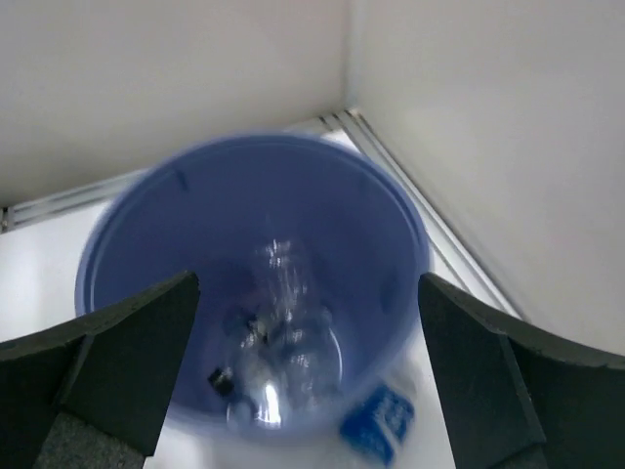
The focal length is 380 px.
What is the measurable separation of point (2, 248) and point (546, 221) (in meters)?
0.773

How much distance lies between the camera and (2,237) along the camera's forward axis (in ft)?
1.963

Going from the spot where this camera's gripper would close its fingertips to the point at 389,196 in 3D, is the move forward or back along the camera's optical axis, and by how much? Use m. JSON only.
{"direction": "forward", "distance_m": 0.165}

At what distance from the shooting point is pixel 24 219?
2.068 ft

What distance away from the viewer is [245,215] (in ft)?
1.299

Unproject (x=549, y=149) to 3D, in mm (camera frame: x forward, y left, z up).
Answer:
(411, -247, 89)

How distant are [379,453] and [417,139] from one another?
1.555ft

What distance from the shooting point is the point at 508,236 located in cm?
51.6

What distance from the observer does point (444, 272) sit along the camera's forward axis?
1.850 feet

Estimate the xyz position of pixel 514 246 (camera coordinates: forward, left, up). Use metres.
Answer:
(0.513, -0.259, -0.020)

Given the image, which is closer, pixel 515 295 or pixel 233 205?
pixel 233 205

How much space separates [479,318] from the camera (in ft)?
0.314

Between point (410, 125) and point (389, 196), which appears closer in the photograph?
point (389, 196)

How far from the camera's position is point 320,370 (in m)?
0.454

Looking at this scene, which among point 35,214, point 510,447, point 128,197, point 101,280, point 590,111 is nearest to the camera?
point 510,447

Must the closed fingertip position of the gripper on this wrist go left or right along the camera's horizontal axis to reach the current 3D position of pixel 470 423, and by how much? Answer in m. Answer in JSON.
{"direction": "right", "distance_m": 0.044}

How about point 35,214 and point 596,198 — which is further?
point 35,214

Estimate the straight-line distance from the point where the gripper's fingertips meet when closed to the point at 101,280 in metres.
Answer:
0.186

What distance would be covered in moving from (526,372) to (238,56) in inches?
27.16

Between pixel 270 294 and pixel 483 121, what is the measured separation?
0.348 metres

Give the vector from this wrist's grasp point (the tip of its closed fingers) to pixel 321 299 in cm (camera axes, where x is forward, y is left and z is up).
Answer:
(30.9, -0.6, -6.2)

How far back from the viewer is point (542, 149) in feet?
1.376

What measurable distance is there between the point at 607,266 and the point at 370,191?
0.270m

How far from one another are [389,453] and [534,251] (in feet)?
0.982

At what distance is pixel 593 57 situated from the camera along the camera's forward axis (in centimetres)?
33.7

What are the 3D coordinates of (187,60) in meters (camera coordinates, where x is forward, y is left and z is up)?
(0.621, 0.218, 0.280)

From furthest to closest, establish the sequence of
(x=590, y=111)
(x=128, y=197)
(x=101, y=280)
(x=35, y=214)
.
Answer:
(x=35, y=214), (x=590, y=111), (x=128, y=197), (x=101, y=280)
